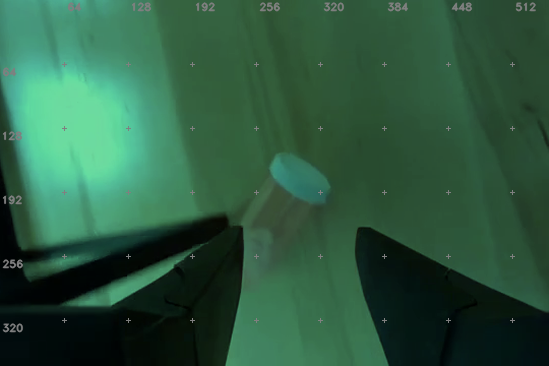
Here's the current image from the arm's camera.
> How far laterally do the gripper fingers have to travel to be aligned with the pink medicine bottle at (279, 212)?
left by 0.9cm
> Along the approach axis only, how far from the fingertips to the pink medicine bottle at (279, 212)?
4.2cm
